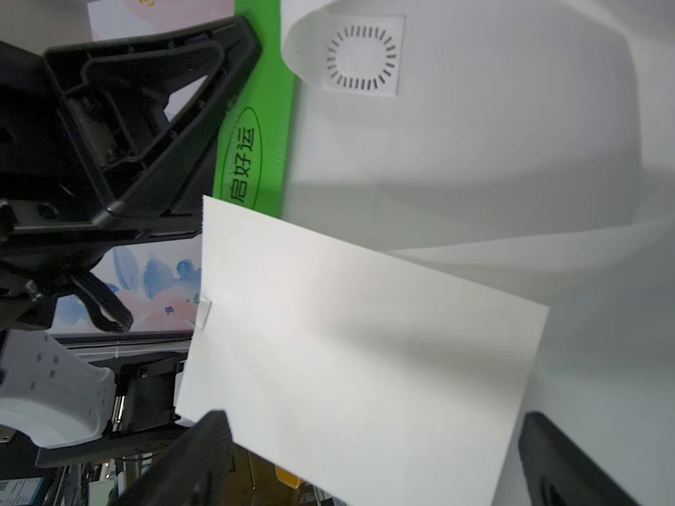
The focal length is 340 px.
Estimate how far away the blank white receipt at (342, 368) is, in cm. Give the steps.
True span ≈ 8.5 cm
Opposite edges: (307, 480), (380, 253)
Apparent span = sqrt((380 - 307)^2 + (480 - 253)^2) = 238 px
Depth = focal length * true span / apparent span = 340 * 8.5 / 238 = 12.1 cm
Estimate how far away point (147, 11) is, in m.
0.442
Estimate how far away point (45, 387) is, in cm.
27.6
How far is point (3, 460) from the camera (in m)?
0.500
